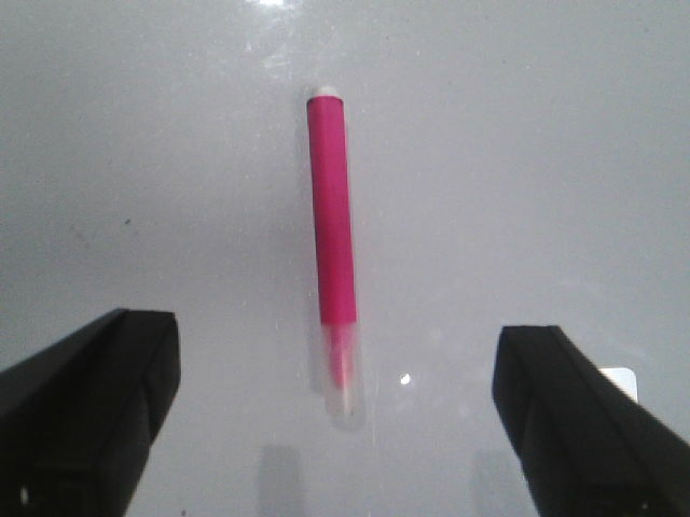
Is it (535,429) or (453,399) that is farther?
(453,399)

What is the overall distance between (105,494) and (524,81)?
22.1 cm

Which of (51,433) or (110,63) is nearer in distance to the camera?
(51,433)

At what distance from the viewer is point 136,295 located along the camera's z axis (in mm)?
228

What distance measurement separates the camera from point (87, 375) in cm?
8.7

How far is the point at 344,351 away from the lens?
0.23 m

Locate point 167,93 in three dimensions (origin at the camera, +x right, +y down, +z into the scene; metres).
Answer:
(-0.078, -0.062, 0.234)

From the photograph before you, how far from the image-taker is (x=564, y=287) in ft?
0.75

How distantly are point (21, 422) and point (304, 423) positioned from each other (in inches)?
6.47

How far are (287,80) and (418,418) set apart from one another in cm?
15.7

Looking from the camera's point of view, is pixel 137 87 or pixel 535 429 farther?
pixel 137 87

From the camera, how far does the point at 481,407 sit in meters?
0.23

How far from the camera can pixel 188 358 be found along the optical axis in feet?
0.74

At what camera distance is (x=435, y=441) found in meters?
0.22

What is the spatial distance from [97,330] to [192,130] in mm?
152

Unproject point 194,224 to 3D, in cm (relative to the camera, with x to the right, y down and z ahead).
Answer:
(-6.6, -0.4, 23.0)

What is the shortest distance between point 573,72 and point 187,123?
0.17 meters

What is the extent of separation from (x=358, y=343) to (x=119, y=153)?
133 mm

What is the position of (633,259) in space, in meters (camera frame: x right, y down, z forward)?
(0.123, 0.010, 0.229)

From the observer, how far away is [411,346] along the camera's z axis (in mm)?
226

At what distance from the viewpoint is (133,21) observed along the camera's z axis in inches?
9.31

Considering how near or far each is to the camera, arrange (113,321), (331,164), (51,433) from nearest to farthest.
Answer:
(51,433)
(113,321)
(331,164)

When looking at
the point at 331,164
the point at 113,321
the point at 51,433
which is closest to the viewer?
the point at 51,433
